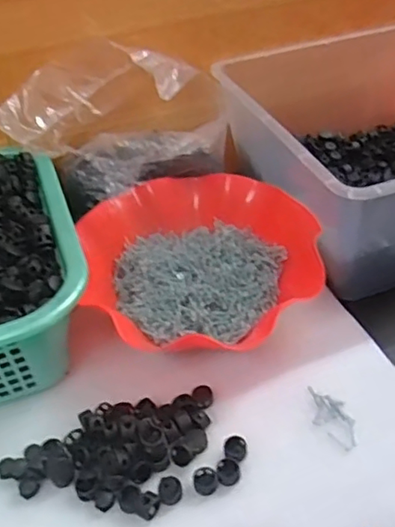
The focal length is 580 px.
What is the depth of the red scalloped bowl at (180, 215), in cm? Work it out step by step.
Edge pixels: (86, 263), (323, 263)
Physical size ≈ 21.7 cm
Size in the image = 323 - 86 = 237 px
Distance = focal length × physical size / size in the image = 580 × 21.7 / 237 = 53.1 cm
